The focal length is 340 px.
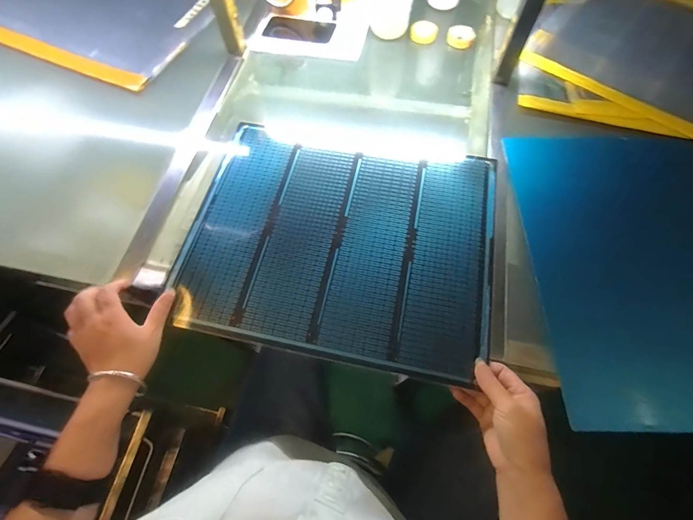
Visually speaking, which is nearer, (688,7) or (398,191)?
(398,191)

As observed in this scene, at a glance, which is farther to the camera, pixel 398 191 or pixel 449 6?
pixel 449 6

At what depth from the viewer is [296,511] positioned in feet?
0.800

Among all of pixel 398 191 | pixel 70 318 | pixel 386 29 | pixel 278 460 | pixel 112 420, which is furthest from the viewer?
pixel 386 29

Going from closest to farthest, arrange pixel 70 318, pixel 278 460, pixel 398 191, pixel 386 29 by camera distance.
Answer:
pixel 278 460
pixel 70 318
pixel 398 191
pixel 386 29

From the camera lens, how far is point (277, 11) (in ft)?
2.335

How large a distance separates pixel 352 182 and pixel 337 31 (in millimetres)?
377

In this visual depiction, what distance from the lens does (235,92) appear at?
64.1 centimetres

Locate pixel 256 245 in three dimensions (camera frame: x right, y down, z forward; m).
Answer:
(-0.131, -0.022, 0.495)

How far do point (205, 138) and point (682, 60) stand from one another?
881 mm

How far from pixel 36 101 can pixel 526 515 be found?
1367 mm

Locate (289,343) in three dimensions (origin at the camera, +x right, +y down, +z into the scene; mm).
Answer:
(-73, 106, 437)

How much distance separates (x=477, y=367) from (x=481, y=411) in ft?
0.187

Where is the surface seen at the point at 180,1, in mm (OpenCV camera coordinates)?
(-378, -588, 772)

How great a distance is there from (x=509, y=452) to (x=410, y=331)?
0.522 ft

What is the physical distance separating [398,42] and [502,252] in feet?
1.623

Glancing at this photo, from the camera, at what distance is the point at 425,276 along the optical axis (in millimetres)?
466

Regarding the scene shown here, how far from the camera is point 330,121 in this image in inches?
24.64

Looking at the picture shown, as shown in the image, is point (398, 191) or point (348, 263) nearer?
point (348, 263)

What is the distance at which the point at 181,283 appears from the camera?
47.6 cm

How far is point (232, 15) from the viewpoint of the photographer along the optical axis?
24.09 inches

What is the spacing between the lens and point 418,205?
1.681 feet

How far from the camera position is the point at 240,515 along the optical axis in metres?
0.226
